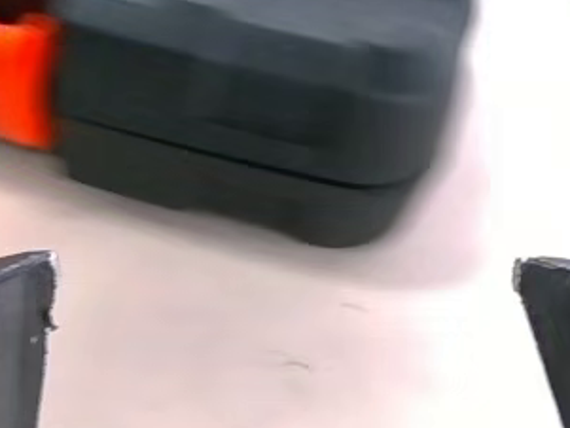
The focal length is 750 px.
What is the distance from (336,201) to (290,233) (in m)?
0.02

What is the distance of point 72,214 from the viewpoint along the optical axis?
205 mm

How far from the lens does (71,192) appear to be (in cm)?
21.1

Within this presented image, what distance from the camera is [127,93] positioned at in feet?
0.61

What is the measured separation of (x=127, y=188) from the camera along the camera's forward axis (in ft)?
0.68

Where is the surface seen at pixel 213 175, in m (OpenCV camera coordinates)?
(-0.019, -0.010, 0.199)

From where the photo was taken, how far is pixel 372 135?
0.622ft

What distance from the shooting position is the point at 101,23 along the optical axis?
0.583ft

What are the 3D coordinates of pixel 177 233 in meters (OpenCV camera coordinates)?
(-0.030, 0.006, 0.209)

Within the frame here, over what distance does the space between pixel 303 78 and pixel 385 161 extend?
0.03m

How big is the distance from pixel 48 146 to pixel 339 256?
3.41 inches

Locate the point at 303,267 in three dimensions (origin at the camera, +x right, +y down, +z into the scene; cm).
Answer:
(0.5, 1.5, 21.0)

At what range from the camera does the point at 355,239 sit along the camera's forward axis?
216mm

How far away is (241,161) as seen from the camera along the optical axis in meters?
0.20

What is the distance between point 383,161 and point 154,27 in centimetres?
6.6

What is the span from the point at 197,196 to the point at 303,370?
0.184ft

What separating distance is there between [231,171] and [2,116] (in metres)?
0.06

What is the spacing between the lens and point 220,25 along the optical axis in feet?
0.60
